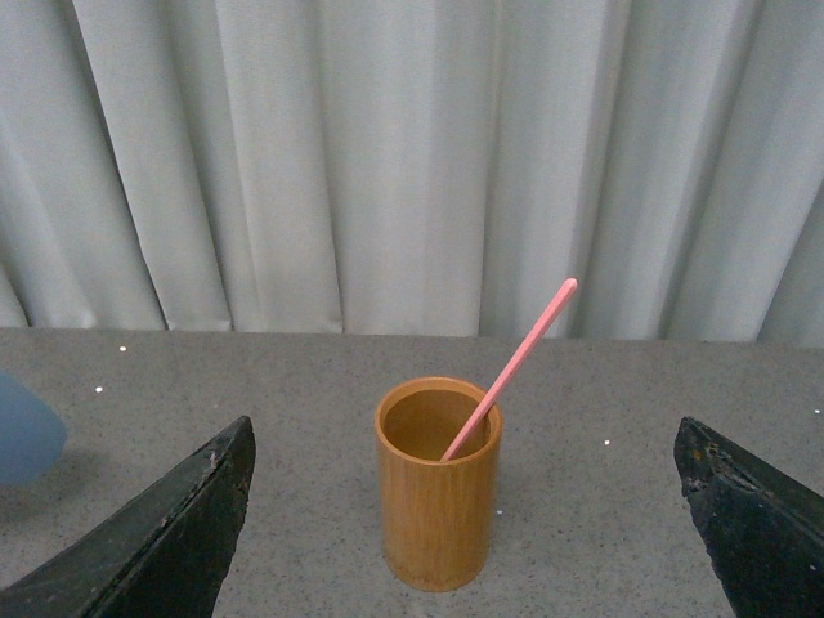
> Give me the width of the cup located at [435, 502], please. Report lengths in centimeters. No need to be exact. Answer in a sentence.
Measured across, the cup located at [435, 502] comes to 7cm.
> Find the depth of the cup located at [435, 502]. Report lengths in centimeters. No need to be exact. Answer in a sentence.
In this image, the depth of the cup located at [435, 502] is roughly 31cm.
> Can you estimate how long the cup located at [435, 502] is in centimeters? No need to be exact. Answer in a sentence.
The true length of the cup located at [435, 502], not its pixel size, is 15cm.
